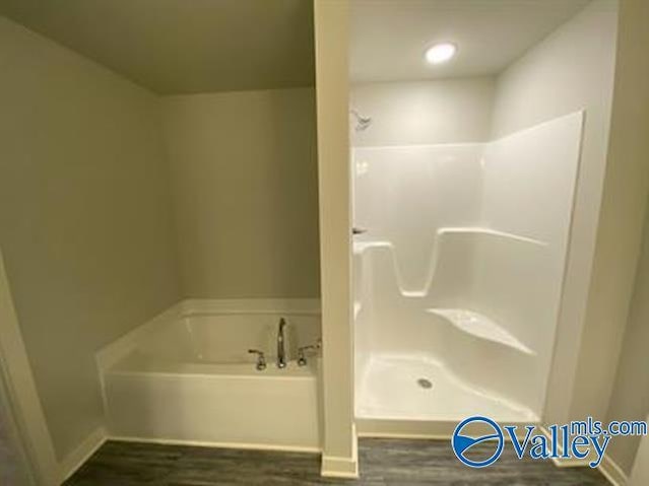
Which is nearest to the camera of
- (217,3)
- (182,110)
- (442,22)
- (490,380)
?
(217,3)

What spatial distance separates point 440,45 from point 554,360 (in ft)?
5.93

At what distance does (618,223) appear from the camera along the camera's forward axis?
120 cm

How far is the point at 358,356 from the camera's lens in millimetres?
2074

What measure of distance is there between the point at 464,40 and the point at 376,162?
914 mm

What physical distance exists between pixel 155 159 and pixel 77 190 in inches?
29.1

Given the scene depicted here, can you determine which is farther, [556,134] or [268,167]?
[268,167]

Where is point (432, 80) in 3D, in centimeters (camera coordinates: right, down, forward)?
(80, -121, 213)

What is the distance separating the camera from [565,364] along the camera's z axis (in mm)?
1394

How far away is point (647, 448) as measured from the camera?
1101 millimetres

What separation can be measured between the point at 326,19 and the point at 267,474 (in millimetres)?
1989

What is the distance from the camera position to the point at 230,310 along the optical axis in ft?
7.82

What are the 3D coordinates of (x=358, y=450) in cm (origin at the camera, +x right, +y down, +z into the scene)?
(17, 108, 149)

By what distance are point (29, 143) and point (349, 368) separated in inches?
69.4

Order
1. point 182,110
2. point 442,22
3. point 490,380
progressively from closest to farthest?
point 442,22 < point 490,380 < point 182,110

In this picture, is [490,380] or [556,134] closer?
[556,134]

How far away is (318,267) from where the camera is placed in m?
2.29

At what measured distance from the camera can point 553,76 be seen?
4.92ft

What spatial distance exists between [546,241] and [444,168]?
0.91 meters

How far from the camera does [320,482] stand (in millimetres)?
1332

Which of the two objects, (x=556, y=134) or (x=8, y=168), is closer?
(x=8, y=168)

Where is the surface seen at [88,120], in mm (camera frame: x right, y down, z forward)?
(-1304, -679, 1581)

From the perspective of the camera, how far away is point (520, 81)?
1789 millimetres
